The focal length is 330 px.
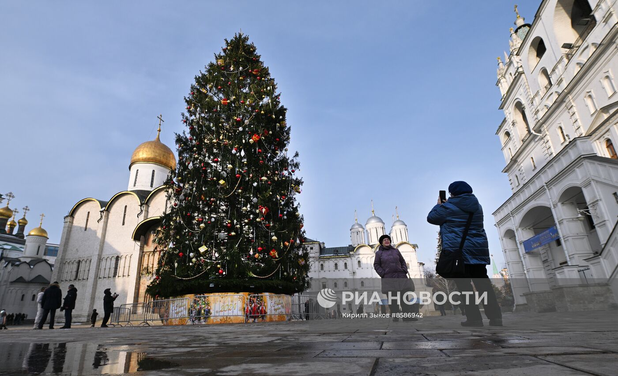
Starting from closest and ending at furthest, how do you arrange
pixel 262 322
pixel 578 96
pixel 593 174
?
pixel 262 322, pixel 593 174, pixel 578 96

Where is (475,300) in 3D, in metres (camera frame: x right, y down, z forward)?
(2.16, 1.46, 4.24)

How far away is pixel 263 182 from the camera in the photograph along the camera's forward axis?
1230 cm

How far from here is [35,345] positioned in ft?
11.4

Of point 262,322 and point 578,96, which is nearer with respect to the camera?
point 262,322

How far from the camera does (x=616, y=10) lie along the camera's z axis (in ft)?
45.3

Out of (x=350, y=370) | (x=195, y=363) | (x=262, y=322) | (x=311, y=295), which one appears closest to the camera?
(x=350, y=370)

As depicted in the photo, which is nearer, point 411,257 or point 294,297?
point 294,297

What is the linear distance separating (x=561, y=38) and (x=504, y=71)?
742 cm

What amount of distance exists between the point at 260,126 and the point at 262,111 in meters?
0.63

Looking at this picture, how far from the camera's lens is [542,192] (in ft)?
50.8

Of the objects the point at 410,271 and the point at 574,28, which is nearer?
the point at 574,28

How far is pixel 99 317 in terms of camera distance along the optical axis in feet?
85.0

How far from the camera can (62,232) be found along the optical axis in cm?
3152

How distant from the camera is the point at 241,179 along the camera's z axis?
39.9 feet

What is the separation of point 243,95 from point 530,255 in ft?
58.7

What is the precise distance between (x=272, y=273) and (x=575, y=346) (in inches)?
402

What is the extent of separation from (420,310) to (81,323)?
131ft

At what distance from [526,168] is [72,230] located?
128 ft

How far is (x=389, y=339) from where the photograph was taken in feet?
9.20

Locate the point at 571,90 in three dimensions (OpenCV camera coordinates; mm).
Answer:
(13047, -4872, 16281)

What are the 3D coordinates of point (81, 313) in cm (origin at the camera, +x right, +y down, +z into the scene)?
(-1846, 1023, 2662)

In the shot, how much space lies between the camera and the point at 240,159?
12438 millimetres
